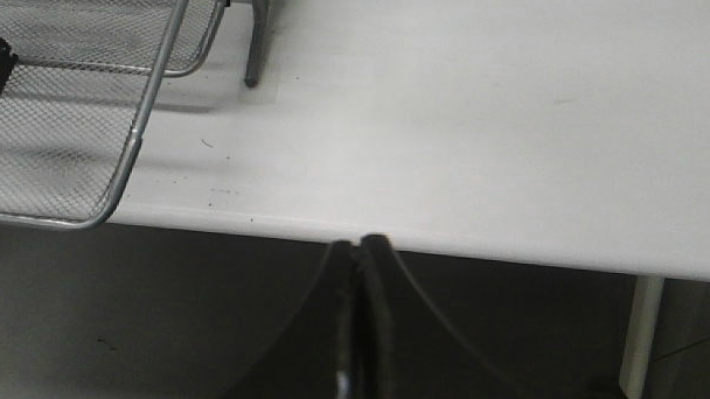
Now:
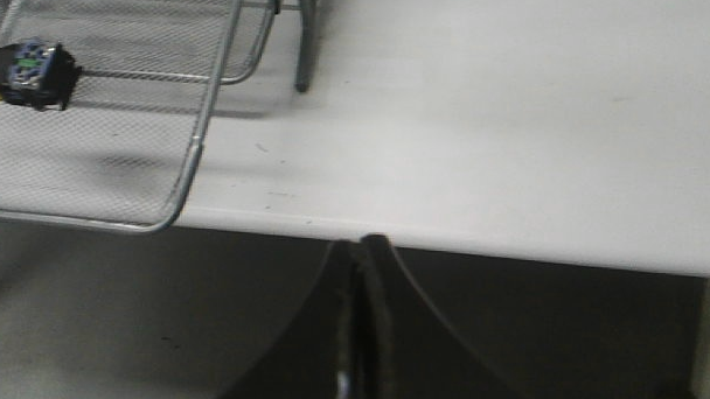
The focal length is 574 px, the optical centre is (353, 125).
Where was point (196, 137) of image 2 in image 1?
[135, 130]
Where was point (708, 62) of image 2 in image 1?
[648, 71]
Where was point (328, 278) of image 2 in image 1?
on the gripper
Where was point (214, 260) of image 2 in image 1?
[156, 259]
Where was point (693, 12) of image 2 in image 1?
[635, 23]
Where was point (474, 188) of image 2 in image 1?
[422, 189]
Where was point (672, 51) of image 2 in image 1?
[614, 60]
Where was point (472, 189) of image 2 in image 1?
[419, 190]
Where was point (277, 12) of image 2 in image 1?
[227, 4]
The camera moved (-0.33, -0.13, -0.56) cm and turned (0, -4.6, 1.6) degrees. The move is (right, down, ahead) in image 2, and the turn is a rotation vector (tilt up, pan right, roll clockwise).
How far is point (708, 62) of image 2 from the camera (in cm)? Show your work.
Match in image 1: (648, 71)
Lens distortion: small
With the camera's turn undone = (648, 71) rotated by (0, 4.6, -1.6) degrees = (707, 59)
Disparity in y = 59 - 62 = -3 px, too small to triangulate
Depth ≈ 44.4 cm
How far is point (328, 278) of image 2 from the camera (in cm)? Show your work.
Match in image 1: it moves with the camera, so can't triangulate
Depth ≈ 9.4 cm
